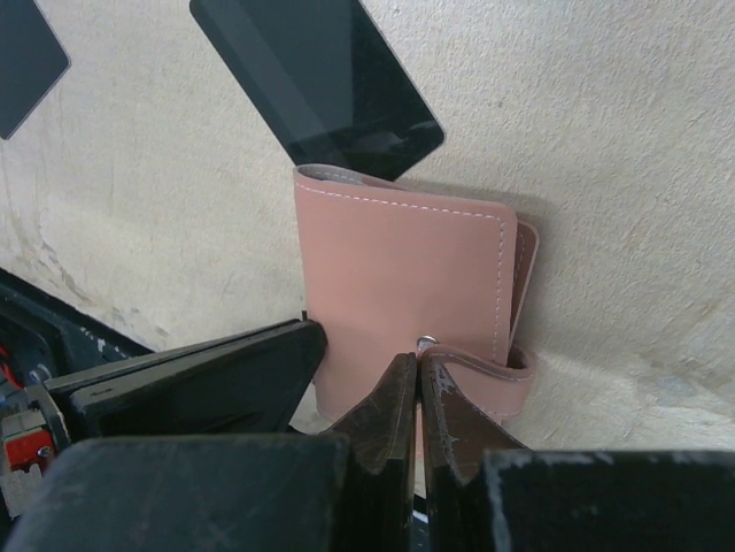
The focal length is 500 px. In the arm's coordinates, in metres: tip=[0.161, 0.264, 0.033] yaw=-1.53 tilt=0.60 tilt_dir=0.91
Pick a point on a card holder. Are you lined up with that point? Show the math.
Card holder: at (419, 258)
Spot straight below the gripper: (459, 328)
Error right in the image ≈ -0.006 m
Error up in the image ≈ 0.031 m
Image right, in the arm's axes = (cos(yaw), sin(yaw)) = (cos(-1.53), sin(-1.53)) = (0.041, -0.999)
Image up, in the arm's axes = (-sin(yaw), cos(yaw)) = (0.999, 0.041)
Move = error right · image right + error up · image up = -0.006 · (0.041, -0.999) + 0.031 · (0.999, 0.041) = (0.031, 0.007) m
Goal = tip + move = (0.161, 0.264) + (0.031, 0.007) = (0.192, 0.271) m
Length of the move = √(0.031² + 0.007²) = 0.032 m
Lined up (within 0.02 m)? 0.032 ≥ 0.02, so no
